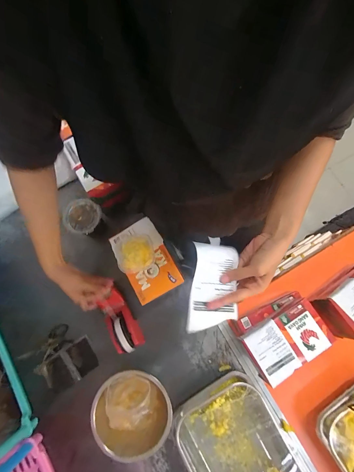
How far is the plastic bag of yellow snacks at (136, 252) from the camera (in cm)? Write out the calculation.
Opposite edges: (136, 235), (136, 273)
True span: about 8.4 cm
Apparent span = 273 - 235 = 38 px
Focal length: about 230 px
Depth = focal length * true span / apparent span = 230 * 8.4 / 38 = 50.8 cm
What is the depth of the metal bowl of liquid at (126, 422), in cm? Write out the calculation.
Opposite edges: (131, 369), (131, 463)
True span: about 21.8 cm
Apparent span = 463 - 369 = 94 px
Depth = focal length * true span / apparent span = 230 * 21.8 / 94 = 53.3 cm
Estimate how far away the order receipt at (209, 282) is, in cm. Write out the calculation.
Opposite edges: (210, 244), (202, 331)
True span: about 13.9 cm
Apparent span = sqrt((210 - 202)^2 + (331 - 244)^2) = 87 px
Depth = focal length * true span / apparent span = 230 * 13.9 / 87 = 36.7 cm
